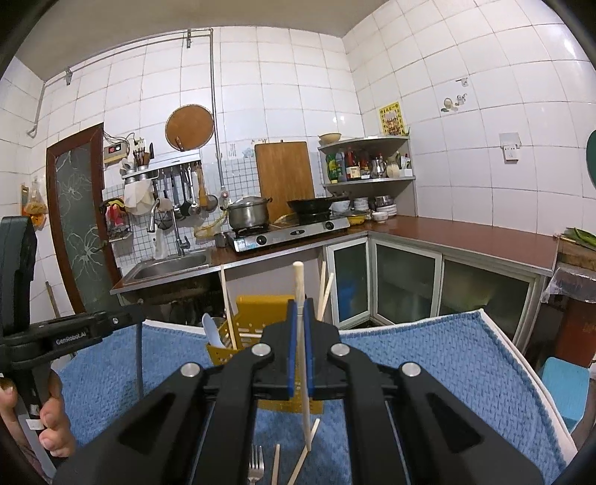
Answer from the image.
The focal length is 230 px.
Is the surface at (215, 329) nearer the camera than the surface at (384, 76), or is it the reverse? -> surface at (215, 329)
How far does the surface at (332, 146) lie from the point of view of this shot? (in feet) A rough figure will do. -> 6
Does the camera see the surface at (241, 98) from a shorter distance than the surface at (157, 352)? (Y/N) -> N
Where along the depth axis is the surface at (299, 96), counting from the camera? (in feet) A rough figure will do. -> 5
